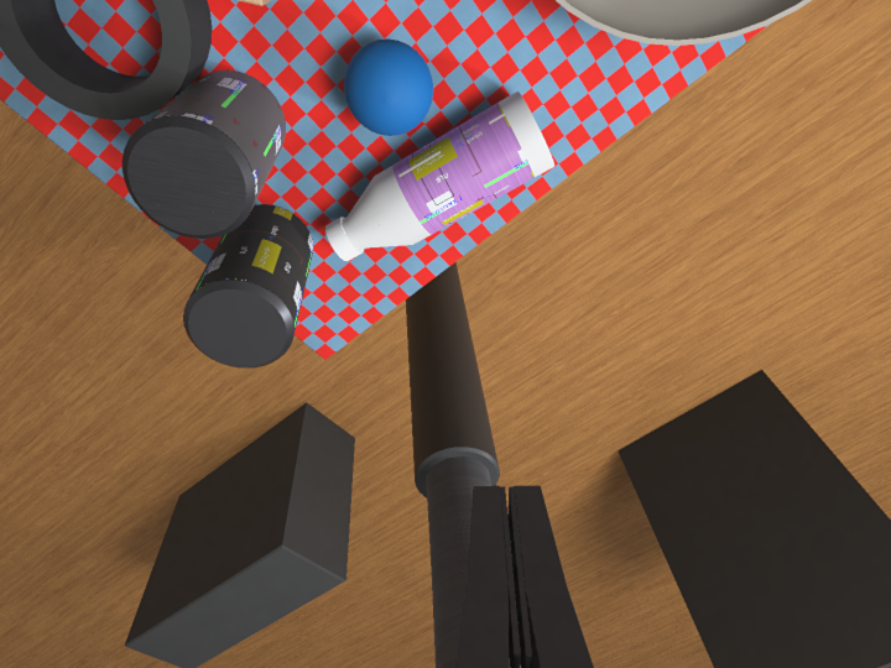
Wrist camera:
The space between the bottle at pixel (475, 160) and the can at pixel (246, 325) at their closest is 0.020 meters.
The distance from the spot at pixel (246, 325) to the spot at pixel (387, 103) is 0.160 meters.
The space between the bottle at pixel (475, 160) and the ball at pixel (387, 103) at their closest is 0.016 meters.
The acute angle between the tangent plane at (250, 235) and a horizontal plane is 90°.
